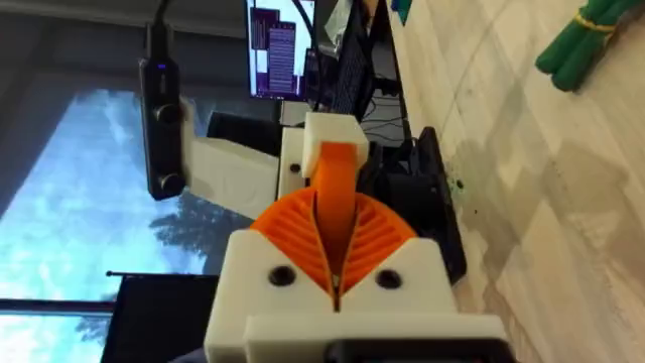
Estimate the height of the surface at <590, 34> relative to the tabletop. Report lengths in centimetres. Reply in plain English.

It's 1.9cm up.

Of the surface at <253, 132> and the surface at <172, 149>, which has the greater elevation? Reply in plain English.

The surface at <172, 149> is higher.

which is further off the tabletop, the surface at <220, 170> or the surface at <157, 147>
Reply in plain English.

The surface at <157, 147> is higher.

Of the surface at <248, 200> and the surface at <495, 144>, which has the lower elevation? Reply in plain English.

It's the surface at <495, 144>.

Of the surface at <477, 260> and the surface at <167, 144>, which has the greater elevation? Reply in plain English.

The surface at <167, 144> is higher.

